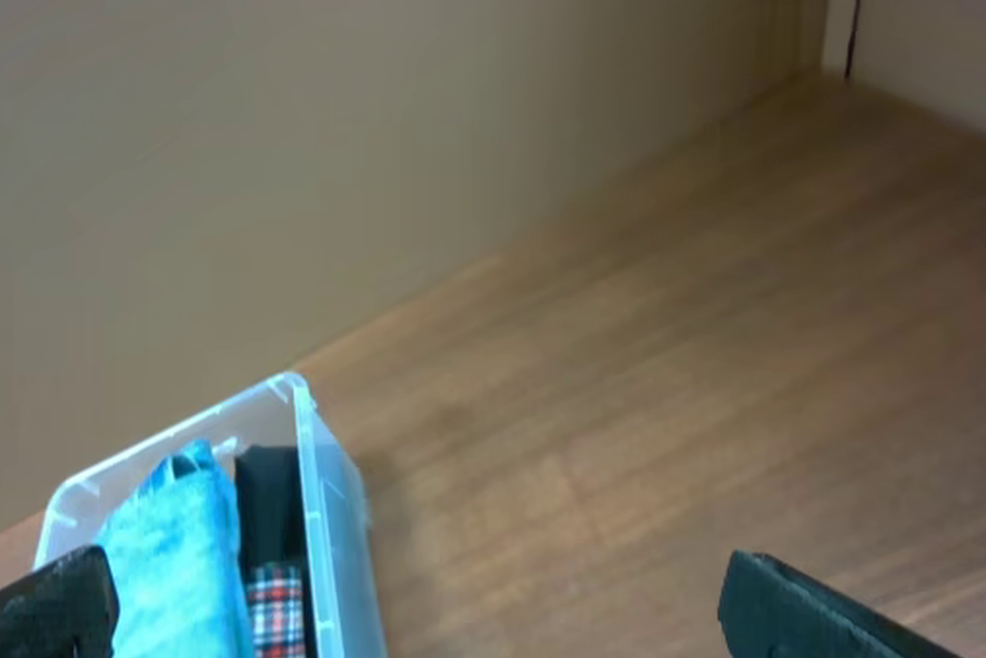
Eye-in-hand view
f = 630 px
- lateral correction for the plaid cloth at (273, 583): left
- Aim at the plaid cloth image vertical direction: down
